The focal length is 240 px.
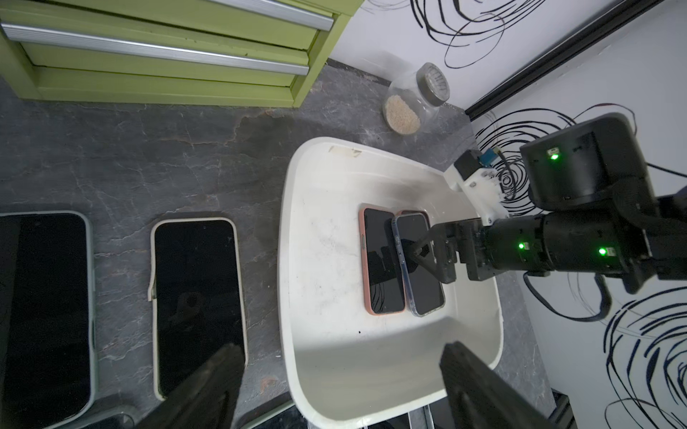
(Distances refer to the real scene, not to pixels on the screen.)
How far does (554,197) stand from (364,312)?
24.4 centimetres

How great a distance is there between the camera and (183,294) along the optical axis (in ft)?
0.746

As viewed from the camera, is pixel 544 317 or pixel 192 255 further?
pixel 544 317

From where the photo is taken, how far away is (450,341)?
0.375 meters

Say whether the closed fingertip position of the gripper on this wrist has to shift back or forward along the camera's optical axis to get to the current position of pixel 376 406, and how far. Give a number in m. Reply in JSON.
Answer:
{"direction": "forward", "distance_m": 0.138}

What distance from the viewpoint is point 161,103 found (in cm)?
26.8

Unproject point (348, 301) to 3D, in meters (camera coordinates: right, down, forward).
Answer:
(0.010, 0.108, 0.326)

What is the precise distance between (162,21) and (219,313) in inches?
9.91

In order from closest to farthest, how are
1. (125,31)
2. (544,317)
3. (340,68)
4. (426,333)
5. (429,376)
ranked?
(125,31)
(429,376)
(426,333)
(340,68)
(544,317)

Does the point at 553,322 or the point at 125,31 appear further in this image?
the point at 553,322

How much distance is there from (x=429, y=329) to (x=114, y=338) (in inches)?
15.35

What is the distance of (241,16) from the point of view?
0.739 feet

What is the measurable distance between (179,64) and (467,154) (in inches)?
13.56

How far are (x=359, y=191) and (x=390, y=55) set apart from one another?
308 millimetres

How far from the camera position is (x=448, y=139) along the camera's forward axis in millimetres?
592

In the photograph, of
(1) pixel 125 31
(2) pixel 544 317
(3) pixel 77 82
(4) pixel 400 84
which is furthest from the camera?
(2) pixel 544 317

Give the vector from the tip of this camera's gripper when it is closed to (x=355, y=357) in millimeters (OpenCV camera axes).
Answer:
(19, 118, 212)

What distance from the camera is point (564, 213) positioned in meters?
0.225

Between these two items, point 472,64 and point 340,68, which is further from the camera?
point 472,64

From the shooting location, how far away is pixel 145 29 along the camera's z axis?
20.3 cm

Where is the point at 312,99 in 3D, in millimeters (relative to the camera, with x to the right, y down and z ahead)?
(-47, -178, 389)

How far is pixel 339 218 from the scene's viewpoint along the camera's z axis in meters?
0.353

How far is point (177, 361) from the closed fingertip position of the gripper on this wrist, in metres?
0.200

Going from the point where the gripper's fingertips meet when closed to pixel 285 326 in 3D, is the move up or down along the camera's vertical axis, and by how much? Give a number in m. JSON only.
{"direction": "down", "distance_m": 0.036}

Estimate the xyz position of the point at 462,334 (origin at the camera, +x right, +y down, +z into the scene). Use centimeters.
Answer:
(19.7, 17.9, 38.9)

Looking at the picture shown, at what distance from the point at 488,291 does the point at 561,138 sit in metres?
0.265

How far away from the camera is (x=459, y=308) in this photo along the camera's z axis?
420 mm
